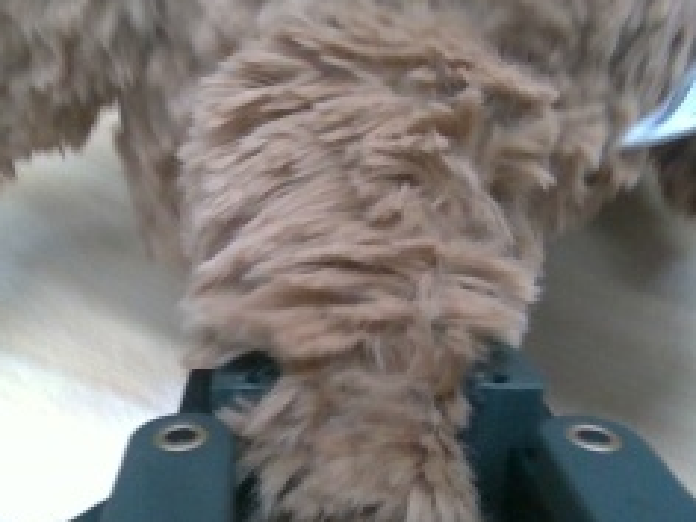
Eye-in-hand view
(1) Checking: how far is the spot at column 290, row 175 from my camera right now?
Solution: 8.4 cm
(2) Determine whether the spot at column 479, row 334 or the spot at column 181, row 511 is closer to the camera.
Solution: the spot at column 181, row 511
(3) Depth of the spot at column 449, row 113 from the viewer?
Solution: 8.3 cm
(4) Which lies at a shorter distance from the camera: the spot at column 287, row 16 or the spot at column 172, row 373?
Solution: the spot at column 287, row 16
